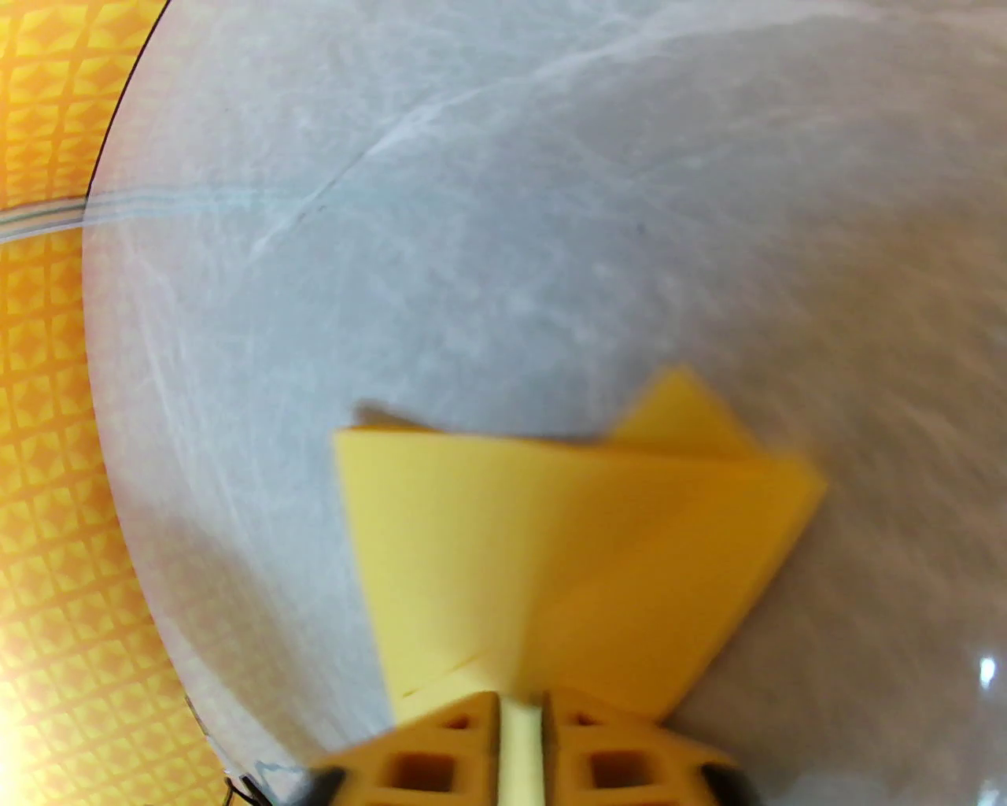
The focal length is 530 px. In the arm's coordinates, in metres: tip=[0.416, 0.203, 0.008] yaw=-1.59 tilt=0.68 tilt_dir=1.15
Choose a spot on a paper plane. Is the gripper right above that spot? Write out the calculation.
Paper plane: at (566, 550)
Going straight down, the gripper lands at: (529, 689)
Gap right in the picture: about 0.006 m
Gap up in the picture: about 0.033 m
Picture right, in the arm's axes = (cos(yaw), sin(yaw)) = (cos(-1.59), sin(-1.59)) = (-0.019, -1.000)
Picture up, in the arm's axes = (-sin(yaw), cos(yaw)) = (1.000, -0.019)
Move = gap right * picture right + gap up * picture up = 0.006 * (-0.019, -1.000) + 0.033 * (1.000, -0.019) = (0.033, -0.007) m
New position = tip + move = (0.416, 0.203) + (0.033, -0.007) = (0.449, 0.196) m
Length of the move = sqrt(0.033^2 + (-0.007)^2) = 0.034 m
Lined up (within 0.02 m)? 0.034 >= 0.02, so no
